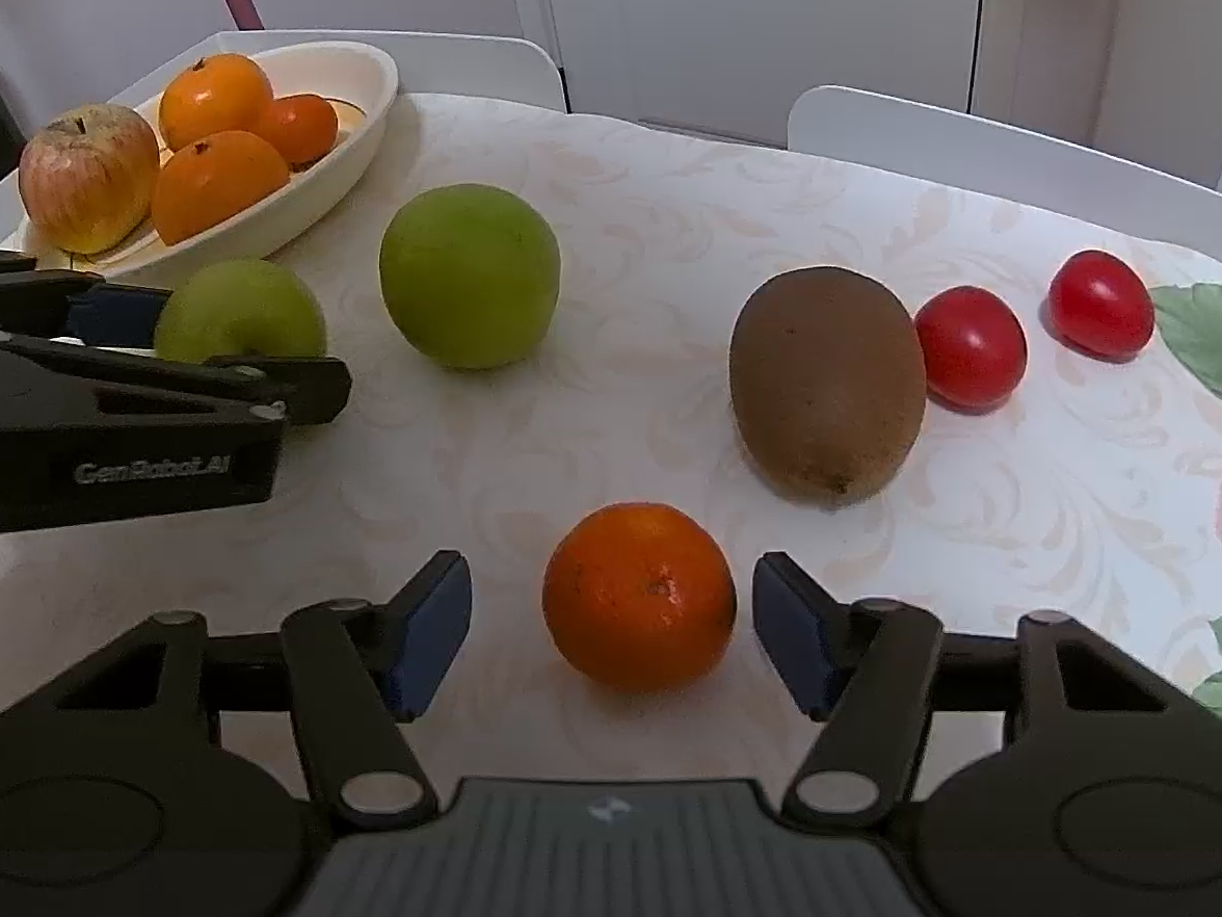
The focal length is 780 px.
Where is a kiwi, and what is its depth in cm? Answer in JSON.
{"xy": [824, 348], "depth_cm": 17.5}
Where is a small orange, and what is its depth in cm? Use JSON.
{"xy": [639, 587], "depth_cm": 14.4}
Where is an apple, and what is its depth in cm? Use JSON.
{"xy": [90, 164], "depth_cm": 27.1}
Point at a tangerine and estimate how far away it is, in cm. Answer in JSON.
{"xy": [218, 95], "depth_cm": 32.0}
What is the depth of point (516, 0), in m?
1.331
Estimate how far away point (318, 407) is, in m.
0.194
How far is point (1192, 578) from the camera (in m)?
0.150
